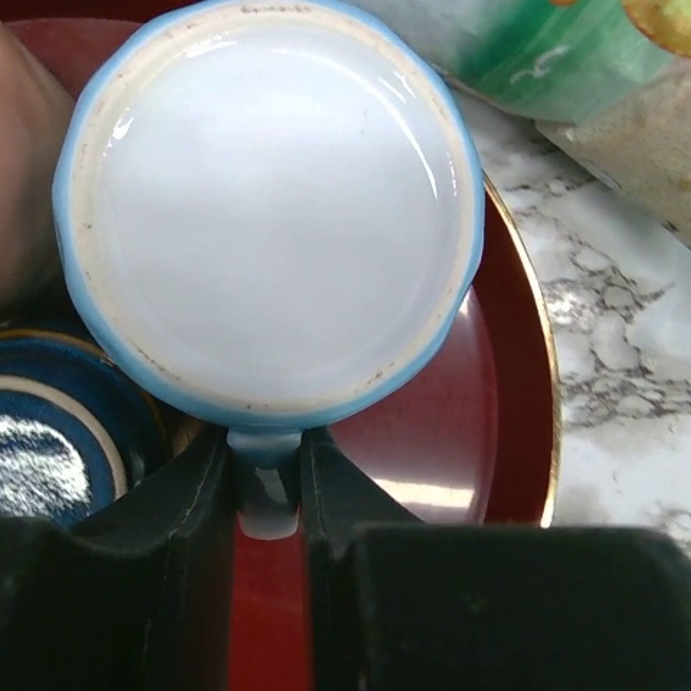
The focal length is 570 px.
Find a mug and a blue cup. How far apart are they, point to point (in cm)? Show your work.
Mug: pixel (269, 197), depth ≈ 9.8 cm
Blue cup: pixel (20, 423), depth ≈ 11.1 cm
Offset across the image ≈ 6.5 cm
Depth offset = 11.1 − 9.8 = 1.3 cm
Distance = √(offset across the image² + depth offset²) = √(6.5² + 1.3²) = 6.6 cm
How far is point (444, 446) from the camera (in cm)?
20.9
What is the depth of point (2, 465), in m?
0.111
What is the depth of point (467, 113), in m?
0.194
